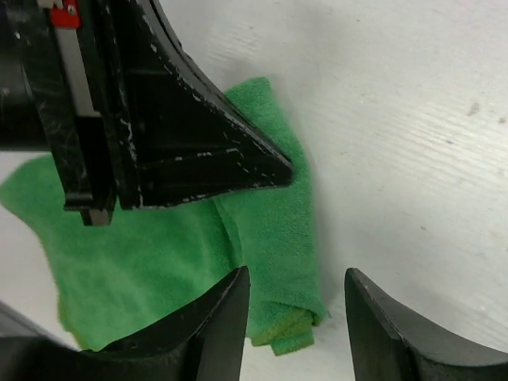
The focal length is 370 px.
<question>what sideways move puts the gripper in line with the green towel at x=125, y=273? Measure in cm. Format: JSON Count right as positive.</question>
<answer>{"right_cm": -11.2}</answer>
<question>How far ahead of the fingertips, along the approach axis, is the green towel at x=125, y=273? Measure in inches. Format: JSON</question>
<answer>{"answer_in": 2.0}</answer>
